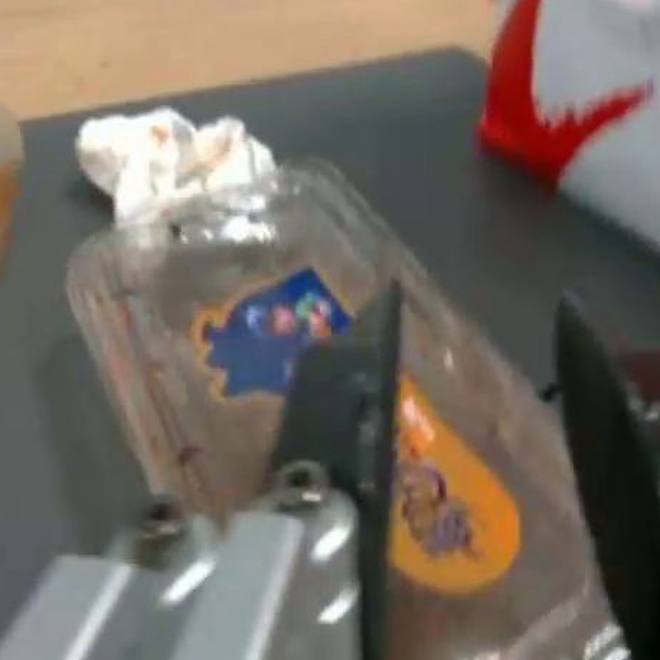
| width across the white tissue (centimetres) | 4.1 |
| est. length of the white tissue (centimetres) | 7.2 |
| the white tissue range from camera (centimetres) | 30.1 |
